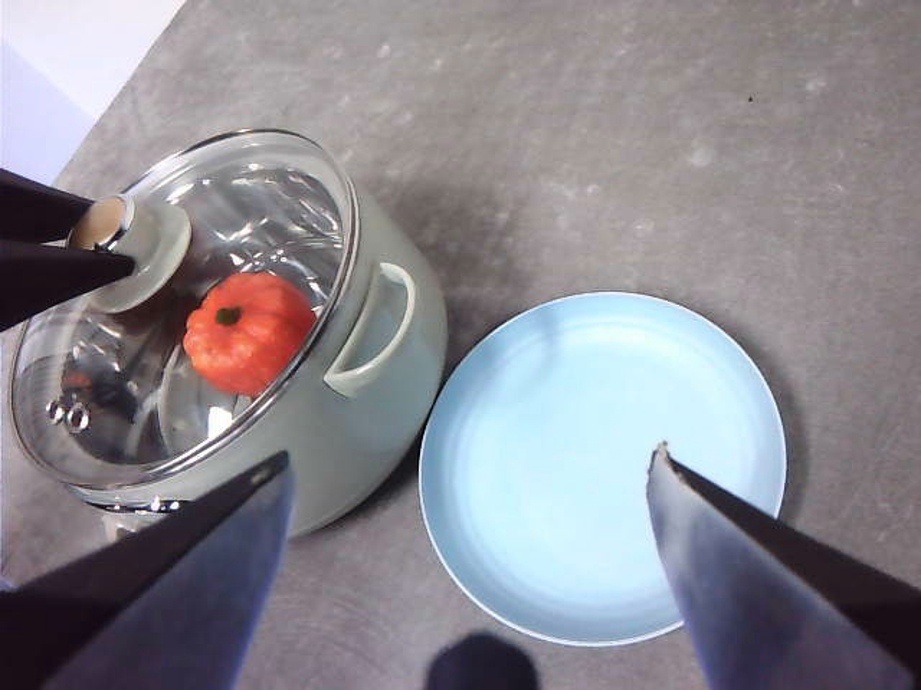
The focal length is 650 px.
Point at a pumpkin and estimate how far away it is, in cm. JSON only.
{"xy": [249, 329], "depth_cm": 38.5}
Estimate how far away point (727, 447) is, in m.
0.347
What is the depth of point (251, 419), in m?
0.310
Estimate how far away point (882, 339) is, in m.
0.344
